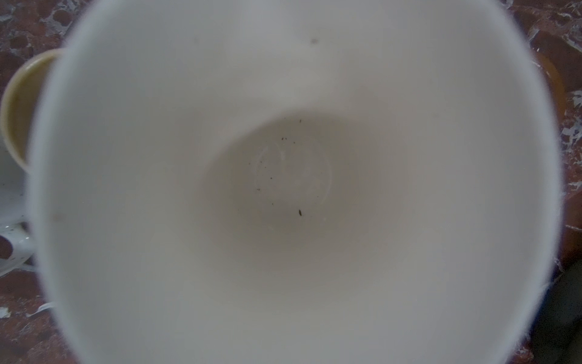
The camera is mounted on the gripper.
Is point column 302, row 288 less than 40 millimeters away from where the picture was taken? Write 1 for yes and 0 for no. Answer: 0
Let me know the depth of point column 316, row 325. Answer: Its depth is about 95 millimeters.
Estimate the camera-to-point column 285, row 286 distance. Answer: It's roughly 109 millimeters from the lens.
